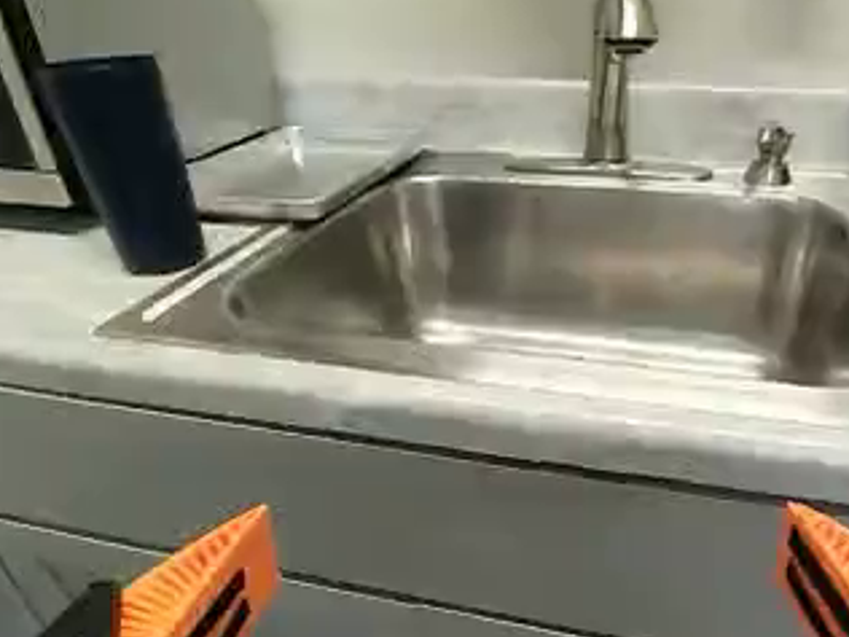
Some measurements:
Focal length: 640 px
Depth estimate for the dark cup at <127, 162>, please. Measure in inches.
20.1 inches
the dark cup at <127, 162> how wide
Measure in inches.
3.2 inches
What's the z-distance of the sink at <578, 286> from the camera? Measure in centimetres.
83.6 centimetres
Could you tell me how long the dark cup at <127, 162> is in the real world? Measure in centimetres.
16.8 centimetres
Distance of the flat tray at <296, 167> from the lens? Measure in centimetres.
79.2 centimetres
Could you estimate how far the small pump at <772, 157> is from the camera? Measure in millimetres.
748 millimetres
